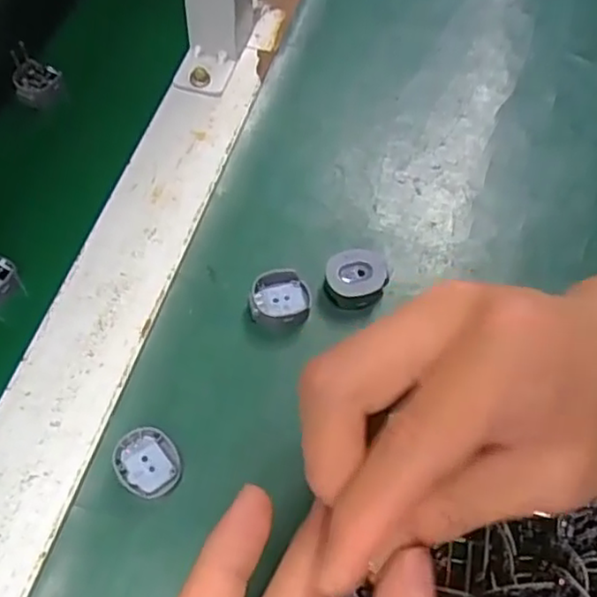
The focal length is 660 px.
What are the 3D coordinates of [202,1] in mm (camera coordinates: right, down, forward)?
(-53, -163, 371)

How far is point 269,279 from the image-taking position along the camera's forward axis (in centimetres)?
31.4

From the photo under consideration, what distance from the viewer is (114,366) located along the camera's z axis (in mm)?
296

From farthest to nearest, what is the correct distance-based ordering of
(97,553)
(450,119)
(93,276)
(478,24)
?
(478,24), (450,119), (93,276), (97,553)

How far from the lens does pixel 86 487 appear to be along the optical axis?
10.49 inches

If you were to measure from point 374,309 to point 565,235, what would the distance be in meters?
0.107

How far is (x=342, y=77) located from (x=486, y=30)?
9.8 centimetres

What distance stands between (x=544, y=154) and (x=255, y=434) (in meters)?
0.222

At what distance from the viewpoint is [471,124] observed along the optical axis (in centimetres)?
38.2

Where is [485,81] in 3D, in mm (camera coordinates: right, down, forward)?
(108, -125, 400)

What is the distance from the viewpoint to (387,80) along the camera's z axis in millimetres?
399

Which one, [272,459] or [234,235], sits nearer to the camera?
[272,459]

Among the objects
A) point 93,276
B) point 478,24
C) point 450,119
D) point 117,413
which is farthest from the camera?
point 478,24

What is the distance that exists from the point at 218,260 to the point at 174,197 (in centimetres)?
4.5

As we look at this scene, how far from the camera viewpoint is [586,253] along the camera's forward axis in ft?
1.121

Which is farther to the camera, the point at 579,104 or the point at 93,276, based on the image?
the point at 579,104

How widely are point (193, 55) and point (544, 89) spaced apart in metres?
0.204

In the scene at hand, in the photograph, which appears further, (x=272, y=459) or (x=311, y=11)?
(x=311, y=11)

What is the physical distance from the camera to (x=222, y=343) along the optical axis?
0.306 m

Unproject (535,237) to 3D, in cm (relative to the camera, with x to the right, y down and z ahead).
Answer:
(11.8, -3.0, 34.2)

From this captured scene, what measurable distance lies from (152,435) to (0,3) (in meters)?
0.837

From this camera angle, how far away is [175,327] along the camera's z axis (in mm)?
308

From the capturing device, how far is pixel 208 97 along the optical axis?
0.382 metres
